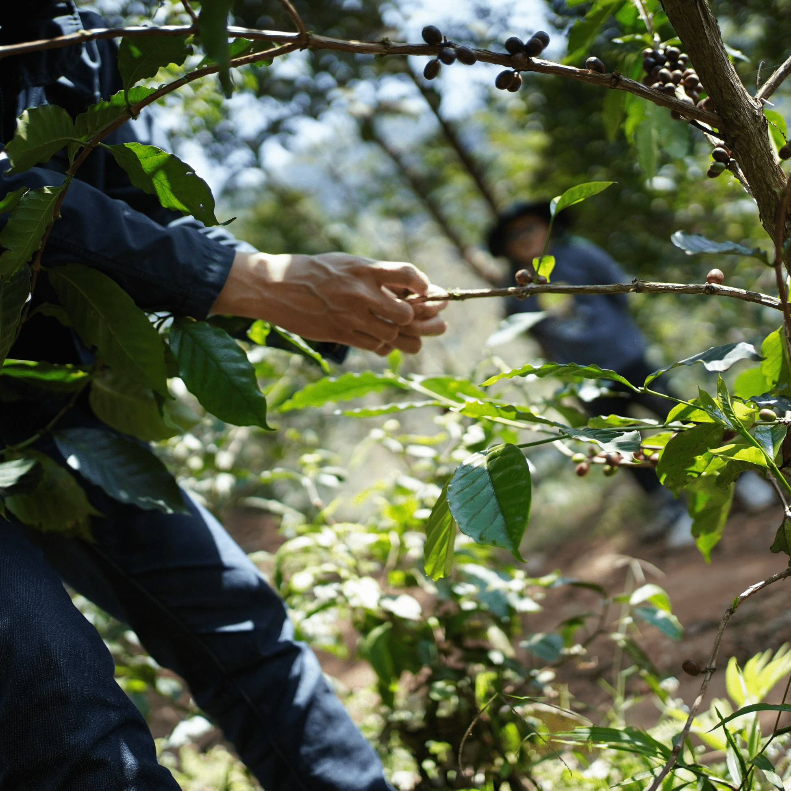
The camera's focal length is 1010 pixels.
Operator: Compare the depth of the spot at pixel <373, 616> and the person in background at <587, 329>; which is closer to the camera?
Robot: the spot at pixel <373, 616>
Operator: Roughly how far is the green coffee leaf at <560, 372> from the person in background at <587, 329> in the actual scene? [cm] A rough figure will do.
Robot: ~247 cm
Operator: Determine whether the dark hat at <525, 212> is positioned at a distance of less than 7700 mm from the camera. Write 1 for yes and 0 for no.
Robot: 1
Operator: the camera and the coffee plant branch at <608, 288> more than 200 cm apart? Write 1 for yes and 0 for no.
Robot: 0
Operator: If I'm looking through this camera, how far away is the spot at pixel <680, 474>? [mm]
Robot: ~1000 mm
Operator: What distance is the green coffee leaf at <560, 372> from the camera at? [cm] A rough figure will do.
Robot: ~102 cm
